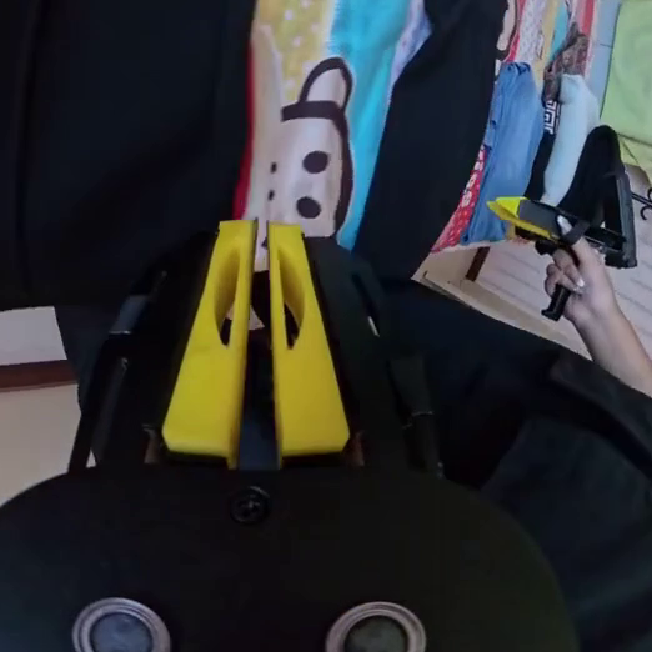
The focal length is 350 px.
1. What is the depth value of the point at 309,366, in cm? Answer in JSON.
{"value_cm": 8.2}
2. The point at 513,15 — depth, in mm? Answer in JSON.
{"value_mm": 353}
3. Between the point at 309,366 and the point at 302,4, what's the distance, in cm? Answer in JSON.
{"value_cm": 23.1}
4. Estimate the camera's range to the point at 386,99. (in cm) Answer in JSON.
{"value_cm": 27.2}
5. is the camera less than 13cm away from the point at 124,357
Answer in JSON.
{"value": true}
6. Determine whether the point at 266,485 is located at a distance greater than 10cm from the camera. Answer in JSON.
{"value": false}
